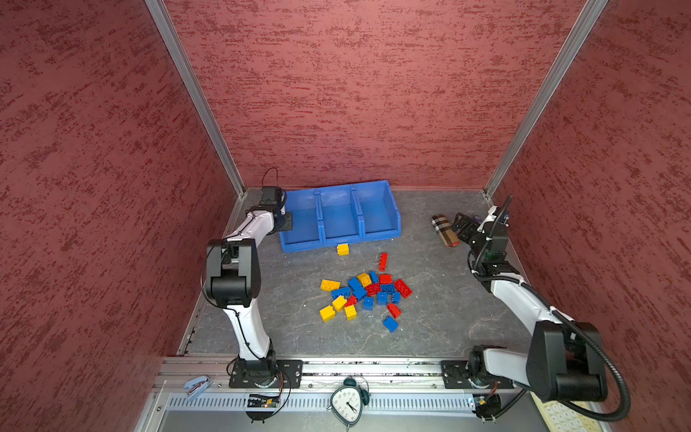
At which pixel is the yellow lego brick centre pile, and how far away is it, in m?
(364, 278), 0.921 m
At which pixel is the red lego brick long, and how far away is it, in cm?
(400, 285), 92.1 cm
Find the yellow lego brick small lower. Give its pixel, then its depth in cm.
(351, 314), 83.9 cm
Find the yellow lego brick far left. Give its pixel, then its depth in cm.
(329, 285), 92.5 cm
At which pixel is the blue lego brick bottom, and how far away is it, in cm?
(389, 323), 86.1 cm
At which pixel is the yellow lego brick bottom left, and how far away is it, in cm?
(328, 314), 85.2 cm
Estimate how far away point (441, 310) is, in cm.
88.5
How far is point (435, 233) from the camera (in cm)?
108.0
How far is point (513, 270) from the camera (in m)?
0.64
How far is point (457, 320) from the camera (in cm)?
86.3
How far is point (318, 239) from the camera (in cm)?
98.0
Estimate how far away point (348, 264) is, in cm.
99.5
